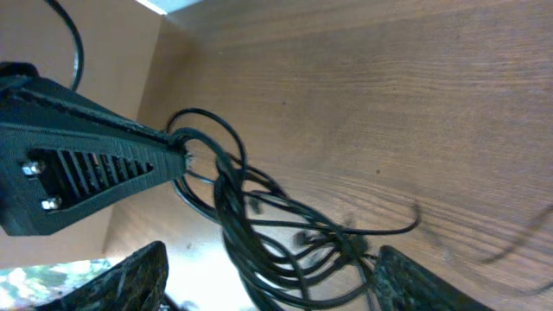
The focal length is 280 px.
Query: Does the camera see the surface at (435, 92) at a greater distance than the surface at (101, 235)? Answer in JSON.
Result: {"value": false}
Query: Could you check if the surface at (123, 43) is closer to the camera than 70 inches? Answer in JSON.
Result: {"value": true}
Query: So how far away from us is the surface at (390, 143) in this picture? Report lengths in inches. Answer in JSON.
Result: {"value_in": 14.6}
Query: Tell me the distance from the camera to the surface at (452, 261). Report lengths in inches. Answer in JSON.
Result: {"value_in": 12.0}
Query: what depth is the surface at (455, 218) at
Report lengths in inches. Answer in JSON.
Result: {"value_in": 12.2}
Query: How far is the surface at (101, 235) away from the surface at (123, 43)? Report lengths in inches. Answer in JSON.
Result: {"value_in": 24.0}
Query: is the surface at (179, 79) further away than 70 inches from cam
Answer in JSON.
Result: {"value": false}
